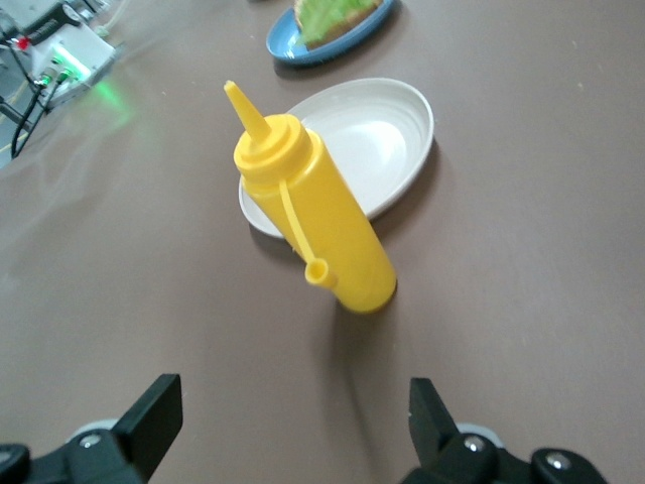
How far in front of the tool tip does the yellow squeeze bottle seen at (292, 178) sit along the gripper's axis, ignoring sideways offset?
around 1.1 inches

what correction lines the end effector up with the yellow squeeze bottle seen at (292, 178)? horizontal and vertical
left 0.2 inches, up 3.4 inches

